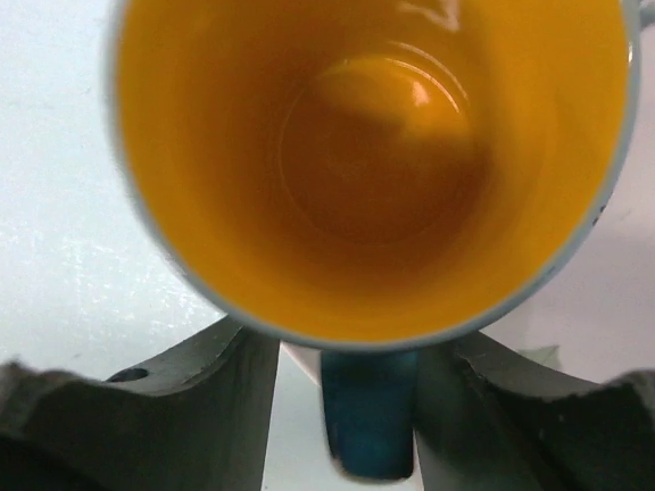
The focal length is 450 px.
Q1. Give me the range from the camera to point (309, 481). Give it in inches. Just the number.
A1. 7.9

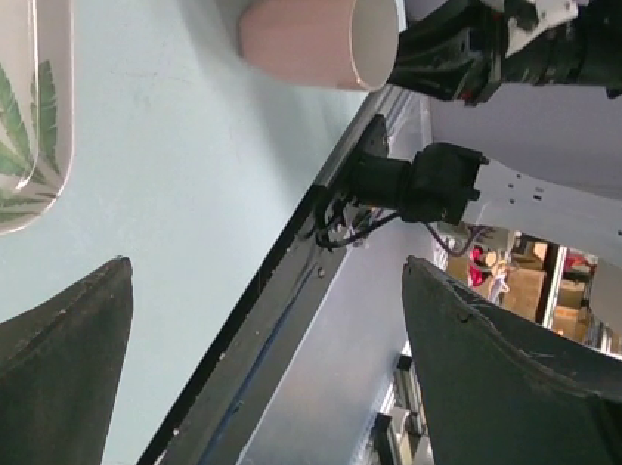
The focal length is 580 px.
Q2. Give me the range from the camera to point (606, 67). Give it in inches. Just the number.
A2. 16.7

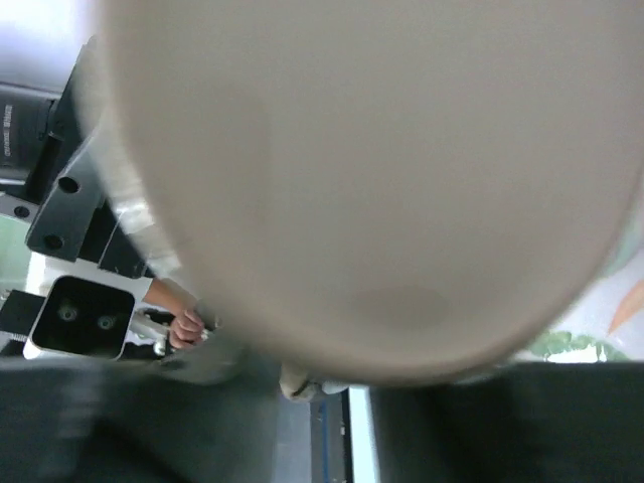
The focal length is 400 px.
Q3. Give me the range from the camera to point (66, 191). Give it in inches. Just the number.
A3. 7.0

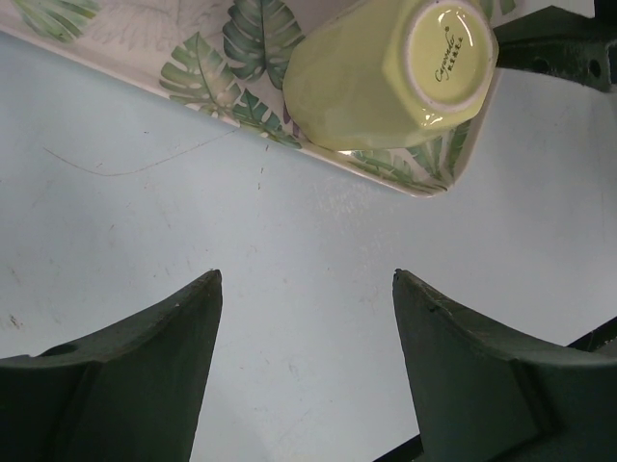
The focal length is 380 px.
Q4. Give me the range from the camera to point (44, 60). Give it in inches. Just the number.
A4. 8.1

